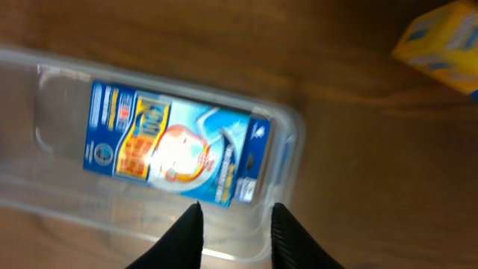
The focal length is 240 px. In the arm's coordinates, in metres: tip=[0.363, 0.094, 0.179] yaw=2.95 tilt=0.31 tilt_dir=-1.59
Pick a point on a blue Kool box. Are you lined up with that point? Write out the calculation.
Blue Kool box: pixel (175, 144)
Spot straight below the gripper: (246, 148)
Offset right in the image ≈ -0.075 m
Offset up in the image ≈ 0.003 m
Image right, in the arm's axes = (cos(yaw), sin(yaw)) = (cos(2.95), sin(2.95)) = (-0.982, 0.190)
Image up, in the arm's axes = (-sin(yaw), cos(yaw)) = (-0.190, -0.982)
Move = offset right · image right + offset up · image up = -0.075 · (-0.982, 0.190) + 0.003 · (-0.190, -0.982) = (0.073, -0.017) m
Goal = tip + move = (0.363, 0.094) + (0.073, -0.017) = (0.436, 0.077) m
Distance to move = √(0.073² + (-0.017)²) = 0.075 m
Lined up (within 0.02 m)? 0.075 ≥ 0.02, so no
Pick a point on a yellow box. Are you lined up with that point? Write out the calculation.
Yellow box: pixel (437, 47)
Spot straight below the gripper: (246, 148)
Offset right in the image ≈ 0.162 m
Offset up in the image ≈ 0.094 m
Image right, in the arm's axes = (cos(yaw), sin(yaw)) = (cos(2.95), sin(2.95)) = (-0.982, 0.190)
Image up, in the arm's axes = (-sin(yaw), cos(yaw)) = (-0.190, -0.982)
Move = offset right · image right + offset up · image up = 0.162 · (-0.982, 0.190) + 0.094 · (-0.190, -0.982) = (-0.177, -0.062) m
Goal = tip + move = (0.363, 0.094) + (-0.177, -0.062) = (0.186, 0.032) m
Distance to move = √((-0.177)² + (-0.062)²) = 0.188 m
Lined up (within 0.02 m)? 0.188 ≥ 0.02, so no
